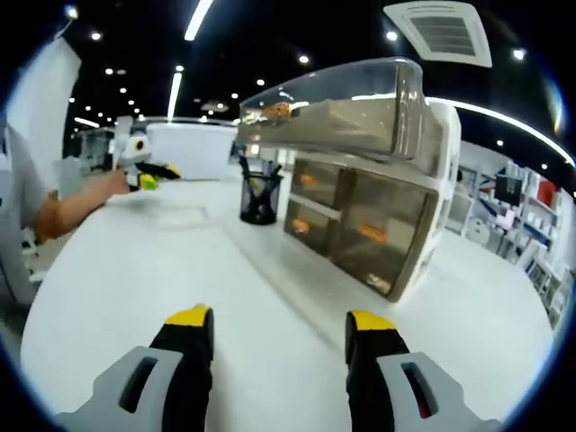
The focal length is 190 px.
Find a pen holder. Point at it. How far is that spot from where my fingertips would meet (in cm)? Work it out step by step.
Where the fingertips would meet: at (298, 300), depth ≈ 12.8 cm
Pen holder: at (261, 189), depth ≈ 37.0 cm
Forward = object depth − fingertip depth = 37.0 − 12.8 = 24.2 cm
Right of the fingertips ≈ -5.4 cm
Down from the fingertips ≈ -12.0 cm
Straight-line distance = √(forward² + right² + down²) = √(24.2² + (-5.4)² + (-12.0)²) = 27.5 cm
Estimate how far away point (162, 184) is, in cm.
62.0
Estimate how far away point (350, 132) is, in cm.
9.8
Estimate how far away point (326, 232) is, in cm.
25.8
